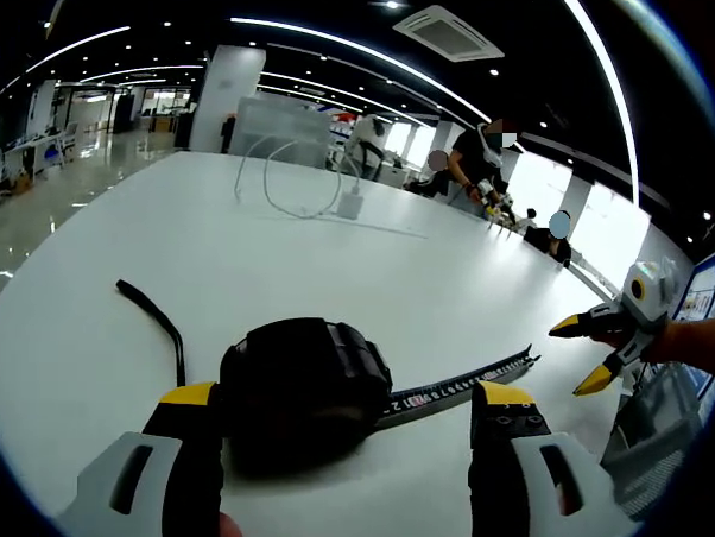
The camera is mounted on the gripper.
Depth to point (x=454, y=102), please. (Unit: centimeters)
430.1 cm.

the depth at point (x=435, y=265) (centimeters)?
46.8 cm.

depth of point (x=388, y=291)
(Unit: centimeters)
33.0 cm.

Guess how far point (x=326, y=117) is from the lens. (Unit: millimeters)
1093 mm.

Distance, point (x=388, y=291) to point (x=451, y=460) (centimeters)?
22.4 cm.

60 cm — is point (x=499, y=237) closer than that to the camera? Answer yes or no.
No.

